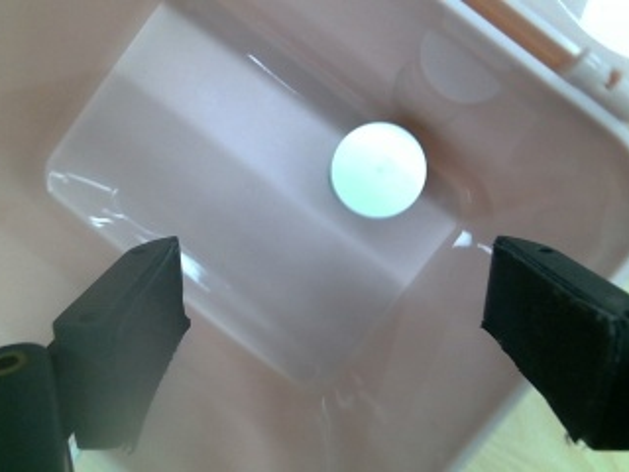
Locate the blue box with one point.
There isn't a blue box in this view.

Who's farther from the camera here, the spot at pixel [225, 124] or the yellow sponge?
I can't see the yellow sponge here.

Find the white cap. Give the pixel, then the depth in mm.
[376, 172], 180 millimeters

